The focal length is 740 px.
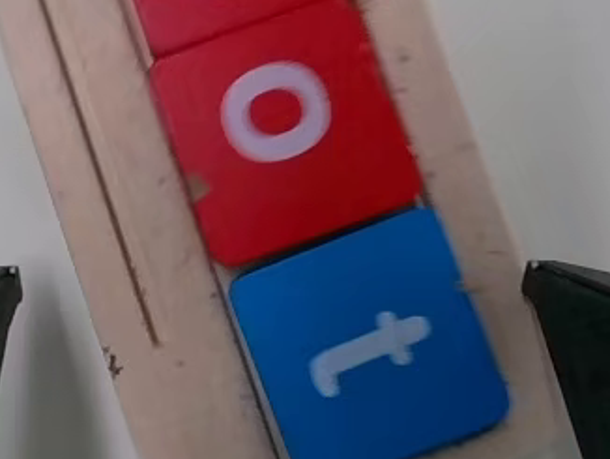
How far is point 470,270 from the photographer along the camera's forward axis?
111 millimetres

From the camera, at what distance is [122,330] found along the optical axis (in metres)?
0.104

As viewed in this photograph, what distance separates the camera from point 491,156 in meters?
0.118

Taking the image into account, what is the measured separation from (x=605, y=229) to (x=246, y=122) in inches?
2.32

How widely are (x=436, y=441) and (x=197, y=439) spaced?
0.108ft

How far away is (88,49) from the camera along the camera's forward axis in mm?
106

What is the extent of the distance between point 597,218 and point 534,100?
0.81 inches

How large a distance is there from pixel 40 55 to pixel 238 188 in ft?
0.121

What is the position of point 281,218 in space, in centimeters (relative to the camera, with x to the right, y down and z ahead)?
(-0.3, -0.2, 10.2)

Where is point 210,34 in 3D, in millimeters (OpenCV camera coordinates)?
(-13, -28, 103)

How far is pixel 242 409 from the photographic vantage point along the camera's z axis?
105mm

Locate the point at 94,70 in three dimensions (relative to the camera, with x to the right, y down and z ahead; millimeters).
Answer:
(-31, -24, 105)

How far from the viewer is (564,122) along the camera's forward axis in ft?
0.395

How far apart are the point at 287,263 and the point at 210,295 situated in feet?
0.041

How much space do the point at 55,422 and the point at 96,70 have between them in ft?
0.176

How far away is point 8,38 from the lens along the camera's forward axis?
0.106 m

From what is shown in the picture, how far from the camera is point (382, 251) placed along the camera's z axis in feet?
0.338

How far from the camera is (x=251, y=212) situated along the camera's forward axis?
0.334 feet
